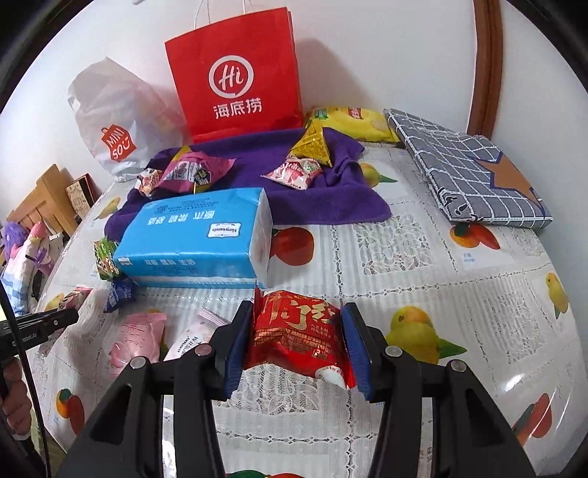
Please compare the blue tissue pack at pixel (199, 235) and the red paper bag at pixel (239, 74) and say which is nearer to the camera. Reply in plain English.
Checking the blue tissue pack at pixel (199, 235) against the red paper bag at pixel (239, 74), the one with less depth is the blue tissue pack.
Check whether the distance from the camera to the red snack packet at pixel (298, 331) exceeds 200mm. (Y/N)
N
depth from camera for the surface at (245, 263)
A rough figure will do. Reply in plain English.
Seen from the camera, the surface at (245, 263) lies at a depth of 164mm.
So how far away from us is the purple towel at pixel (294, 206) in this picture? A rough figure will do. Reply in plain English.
From the look of it, the purple towel at pixel (294, 206) is 238mm from the camera.
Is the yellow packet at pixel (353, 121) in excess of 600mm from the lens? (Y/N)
N
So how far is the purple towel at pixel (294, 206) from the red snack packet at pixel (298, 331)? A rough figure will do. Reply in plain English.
The Euclidean distance from the purple towel at pixel (294, 206) to the red snack packet at pixel (298, 331) measures 165mm.
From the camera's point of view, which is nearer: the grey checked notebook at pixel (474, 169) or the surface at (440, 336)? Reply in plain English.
Comparing the grey checked notebook at pixel (474, 169) and the surface at (440, 336), the smaller distance from the camera belongs to the surface at (440, 336).
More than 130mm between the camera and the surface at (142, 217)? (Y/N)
Y
